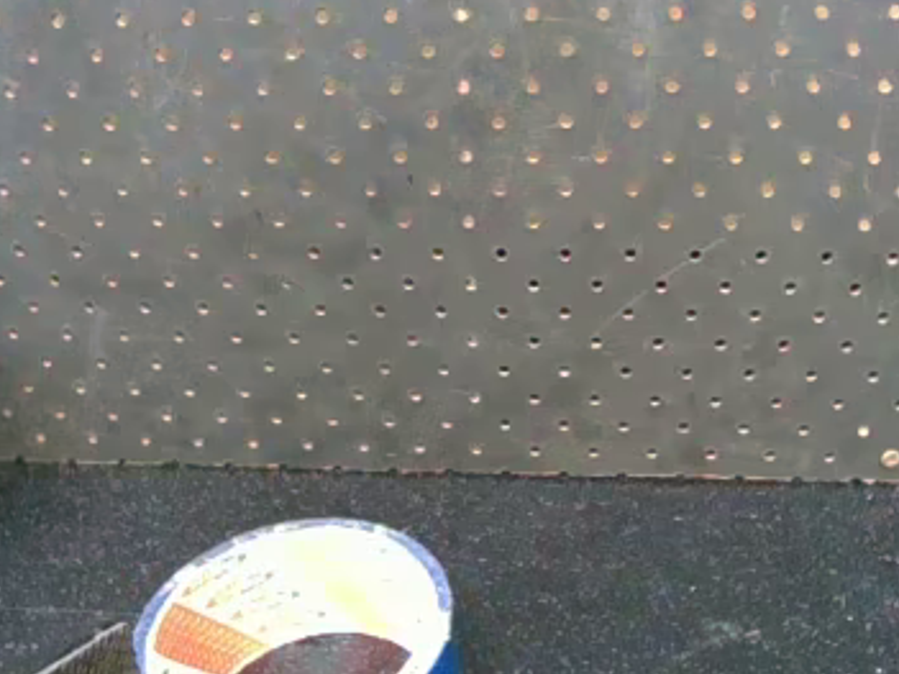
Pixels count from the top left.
(1) On which side should I place a label so it sits over the pegboard at pixel x=754, y=190, right or left?
Solution: right
(2) If the image were rotated a full 360 degrees, which side would the pegboard at pixel x=754, y=190 be on, right or left?
Solution: right
